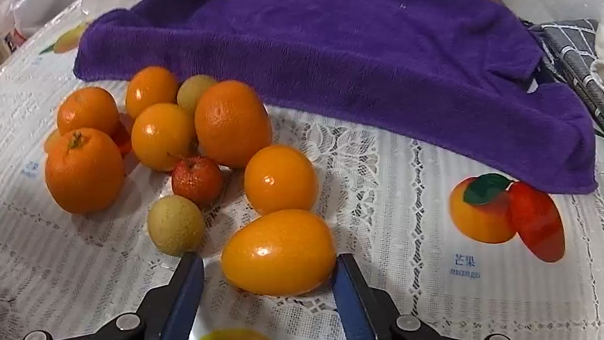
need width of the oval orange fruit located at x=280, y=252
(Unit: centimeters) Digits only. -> 4.2
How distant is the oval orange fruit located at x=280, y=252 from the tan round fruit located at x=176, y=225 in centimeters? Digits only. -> 4.3
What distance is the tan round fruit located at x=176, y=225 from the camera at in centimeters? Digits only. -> 12.1
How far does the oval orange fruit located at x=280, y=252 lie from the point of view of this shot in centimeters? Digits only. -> 10.7
